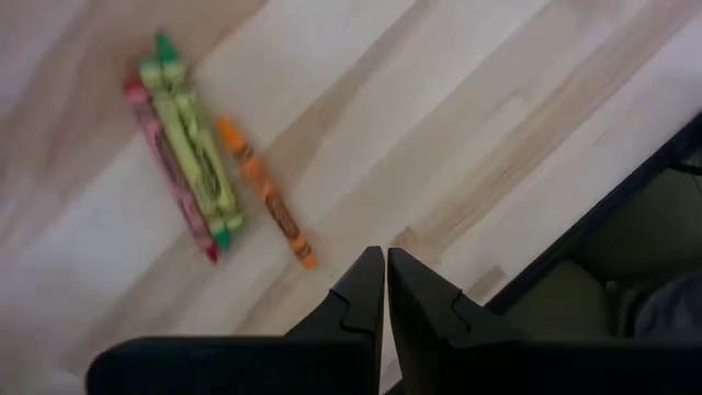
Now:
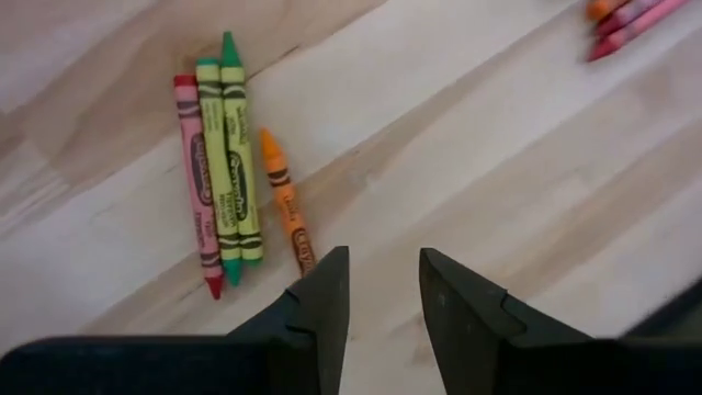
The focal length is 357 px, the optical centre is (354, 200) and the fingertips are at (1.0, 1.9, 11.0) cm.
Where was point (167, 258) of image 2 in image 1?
[164, 238]
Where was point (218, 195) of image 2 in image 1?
[193, 182]
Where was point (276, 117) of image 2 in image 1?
[225, 100]
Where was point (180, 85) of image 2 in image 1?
[129, 89]
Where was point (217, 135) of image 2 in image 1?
[177, 131]
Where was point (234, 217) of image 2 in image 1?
[211, 195]
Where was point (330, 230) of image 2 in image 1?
[299, 187]
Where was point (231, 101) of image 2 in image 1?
[181, 95]
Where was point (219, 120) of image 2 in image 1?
[175, 116]
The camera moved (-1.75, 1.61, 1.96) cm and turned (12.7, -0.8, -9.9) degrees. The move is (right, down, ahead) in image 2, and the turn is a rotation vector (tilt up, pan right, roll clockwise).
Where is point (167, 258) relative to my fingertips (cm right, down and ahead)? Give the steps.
Same point in image 1: (164, 238)
Lens distortion: small
Without the rotation = (164, 238) rotated by (-12.7, 0.8, 9.9) degrees = (152, 286)
Parallax in y = 286 - 258 = 28 px
Pixels from centre = 286 - 200 = 86 px
Depth = (focal length * move down - pixels from centre * move ahead) / parallax = (357 * 1.61 - 86 * 1.96) / 28 = (574.77 - 168.56) / 28 = 406.21 / 28 = 14.5 cm
Right of the camera = (x - centre x) * depth / focal length = (167 - 354) * 14.5 / 357 = -7.6 cm
Down from the camera = (y - centre y) * depth / focal length = (258 - 200) * 14.5 / 357 = 2.4 cm
From the fingertips = (right, down, depth) - fingertips = (-7.6, 2.4, 14.5) - (1.0, 1.9, 11.0) = (-8.6, 0.5, 3.5) cm
Between the fingers? no
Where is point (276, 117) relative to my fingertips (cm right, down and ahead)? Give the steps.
Same point in image 1: (225, 100)
Lens distortion: small
Without the rotation = (225, 100) rotated by (-12.7, 0.8, 9.9) degrees = (247, 162)
Parallax in y = 162 - 117 = 45 px
Pixels from centre = 162 - 200 = -38 px
Depth = (focal length * move down - pixels from centre * move ahead) / parallax = (357 * 1.61 - (-38) * 1.96) / 45 = (574.77 - (-74.48)) / 45 = 649.25 / 45 = 14.4 cm
Right of the camera = (x - centre x) * depth / focal length = (276 - 354) * 14.4 / 357 = -3.1 cm
Down from the camera = (y - centre y) * depth / focal length = (117 - 200) * 14.4 / 357 = -3.3 cm
From the fingertips = (right, down, depth) - fingertips = (-3.1, -3.3, 14.4) - (1.0, 1.9, 11.0) = (-4.1, -5.2, 3.4) cm
Between the fingers? no
